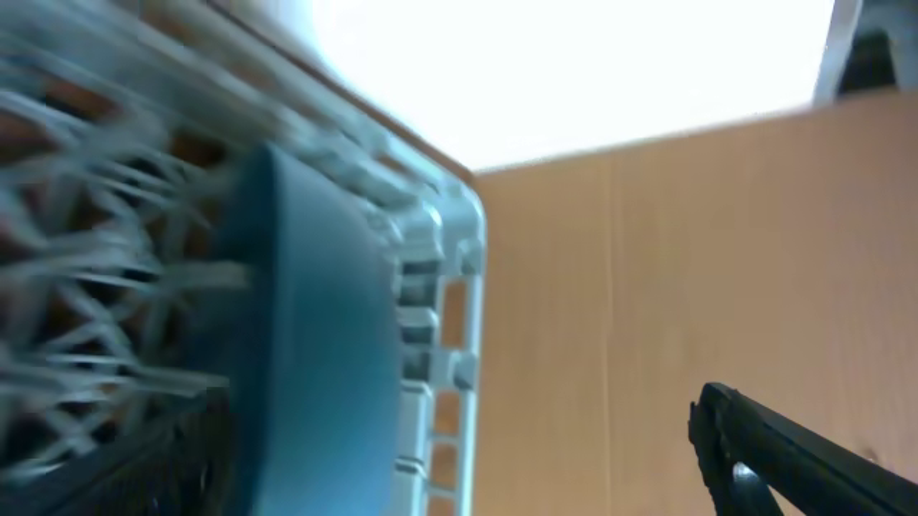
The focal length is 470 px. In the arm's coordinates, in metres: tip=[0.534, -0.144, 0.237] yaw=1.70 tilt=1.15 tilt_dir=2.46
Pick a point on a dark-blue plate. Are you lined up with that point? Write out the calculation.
Dark-blue plate: pixel (317, 330)
Where the gripper would land if lowered straight down: (320, 416)
Offset right in the image ≈ -0.001 m
Offset up in the image ≈ 0.021 m
Image right, in the arm's axes = (cos(yaw), sin(yaw)) = (cos(1.70), sin(1.70)) = (-0.129, 0.992)
Image up, in the arm's axes = (-sin(yaw), cos(yaw)) = (-0.992, -0.129)
Move = offset right × image right + offset up × image up = -0.001 × (-0.129, 0.992) + 0.021 × (-0.992, -0.129) = (-0.021, -0.004) m
New position = tip + move = (0.534, -0.144) + (-0.021, -0.004) = (0.513, -0.148) m
Distance to move = √((-0.021)² + (-0.004)²) = 0.021 m
Lined up (within 0.02 m)? 0.021 ≥ 0.02, so no
